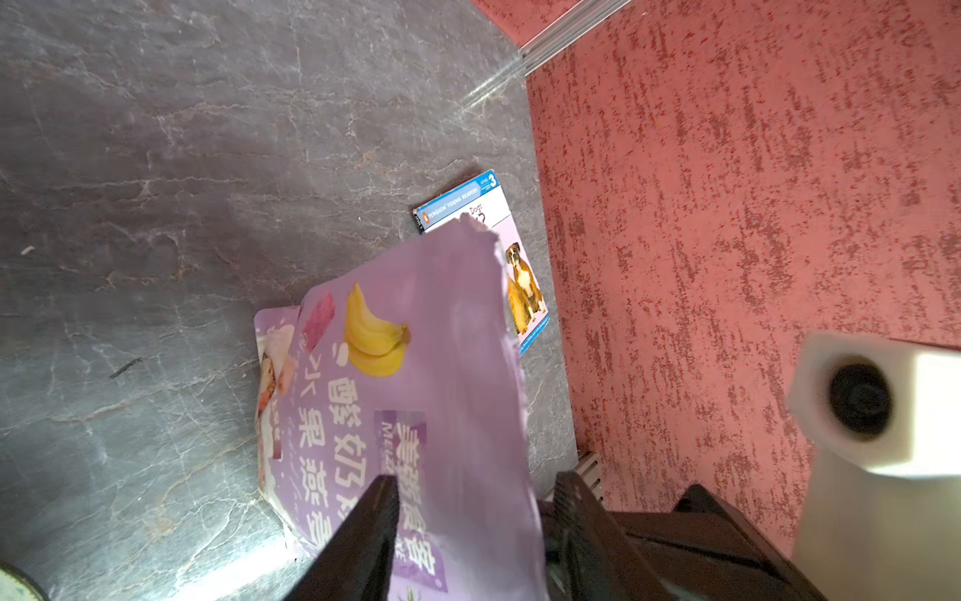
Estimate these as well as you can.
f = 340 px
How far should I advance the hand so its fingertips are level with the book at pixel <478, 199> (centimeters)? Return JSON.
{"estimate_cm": 38.3}

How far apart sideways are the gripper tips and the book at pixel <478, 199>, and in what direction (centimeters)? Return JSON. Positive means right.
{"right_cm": 0.3}

